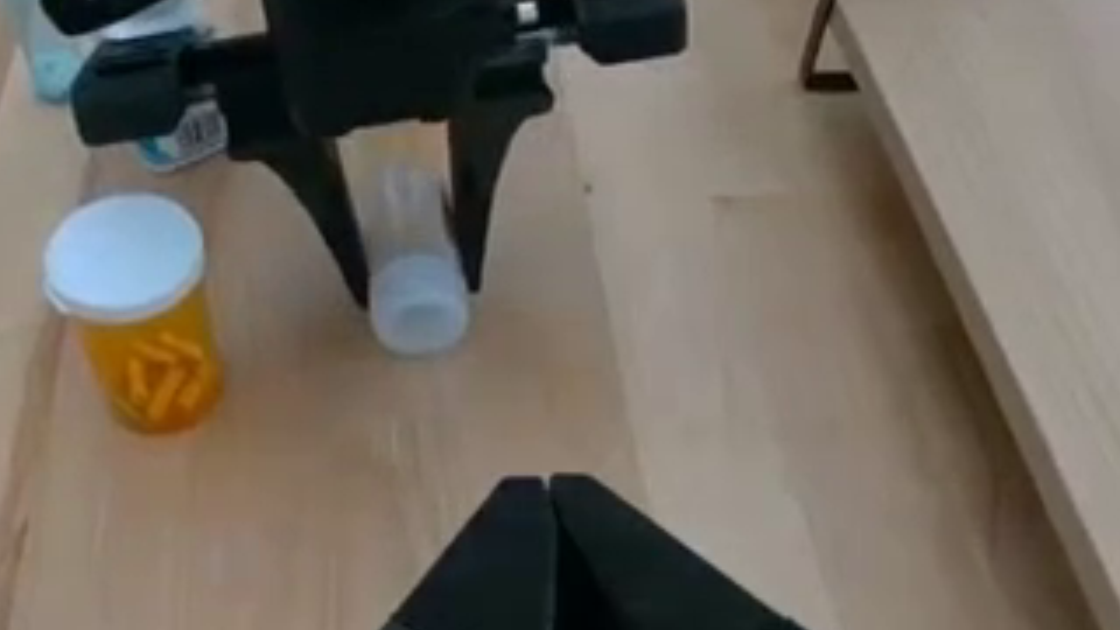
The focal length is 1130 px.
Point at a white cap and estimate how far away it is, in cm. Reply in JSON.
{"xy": [127, 253], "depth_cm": 32.2}
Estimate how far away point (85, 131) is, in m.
0.333
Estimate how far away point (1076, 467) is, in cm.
30.2
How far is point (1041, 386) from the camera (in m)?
0.319
